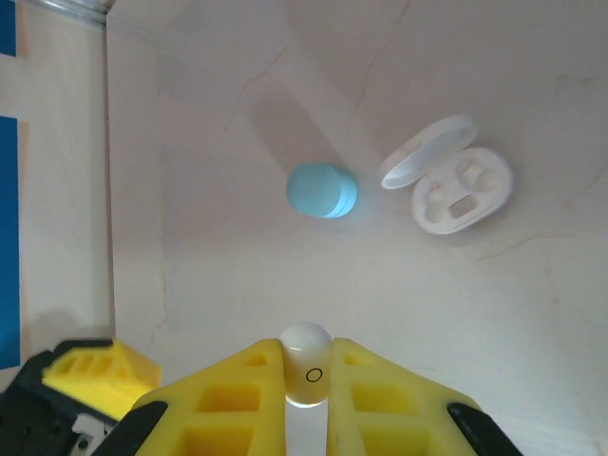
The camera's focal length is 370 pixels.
width check, the light blue case at (324, 191) vs 86 millimetres: is it wider
Yes or no?
No.
Can you tell me which is farther away, the white earbud or the light blue case at (324, 191)?
The light blue case.
Report the depth value at the open white case at (456, 181). In millimeters, please. No need to be exact.
~218 millimetres.
